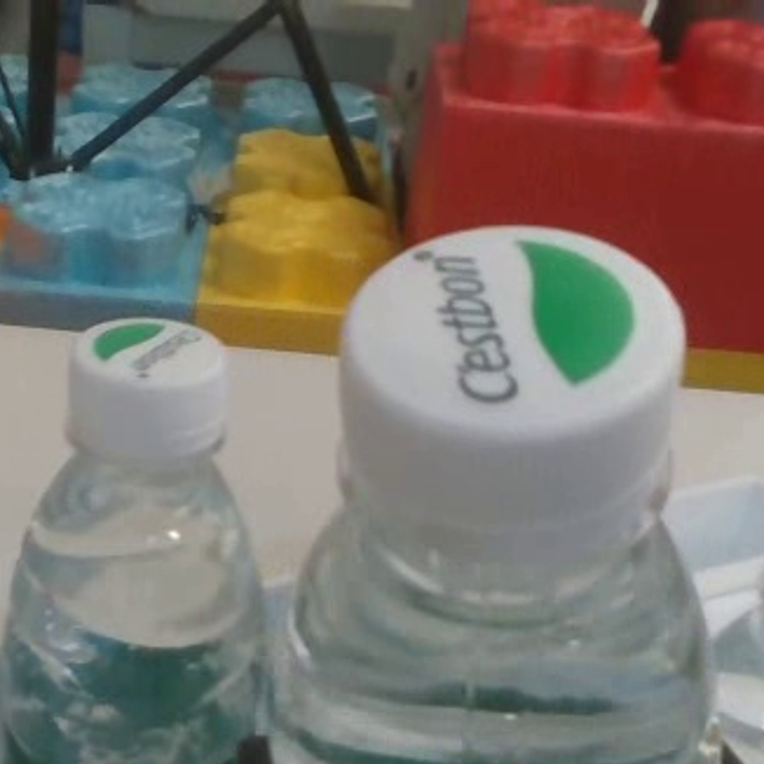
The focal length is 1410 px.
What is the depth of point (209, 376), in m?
0.277
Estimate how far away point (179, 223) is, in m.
1.011
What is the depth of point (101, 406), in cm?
27.3
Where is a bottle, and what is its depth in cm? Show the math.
Location: (132, 662)
Endpoints: (10, 610), (261, 610)
Apparent span = 261 - 10 = 251 px
Actual span ≈ 5.4 cm
Depth = focal length × actual span / apparent span = 1410 × 5.4 / 251 = 30.3 cm
